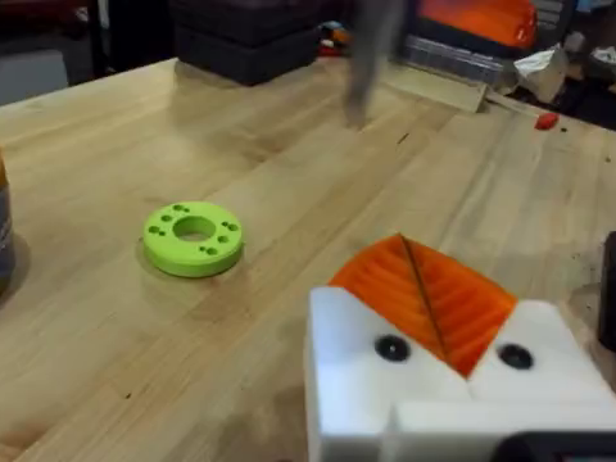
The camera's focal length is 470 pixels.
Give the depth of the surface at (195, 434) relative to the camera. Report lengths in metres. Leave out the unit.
0.287
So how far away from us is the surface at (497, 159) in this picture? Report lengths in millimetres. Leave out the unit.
685
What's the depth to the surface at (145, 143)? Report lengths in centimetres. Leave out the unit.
56.1
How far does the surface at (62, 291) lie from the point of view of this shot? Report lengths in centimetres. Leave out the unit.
35.7
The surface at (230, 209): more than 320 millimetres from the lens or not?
yes
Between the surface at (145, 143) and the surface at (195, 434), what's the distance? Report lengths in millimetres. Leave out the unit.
381
